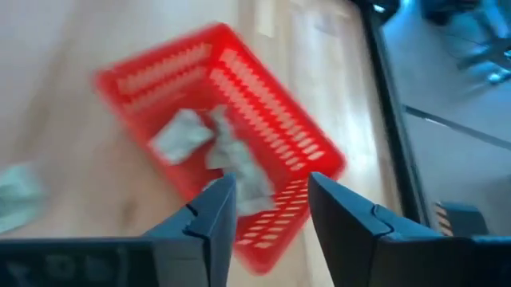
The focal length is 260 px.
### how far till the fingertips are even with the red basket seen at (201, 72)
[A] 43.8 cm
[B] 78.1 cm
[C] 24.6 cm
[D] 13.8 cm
[D] 13.8 cm

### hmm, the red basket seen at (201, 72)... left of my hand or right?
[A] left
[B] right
[A] left

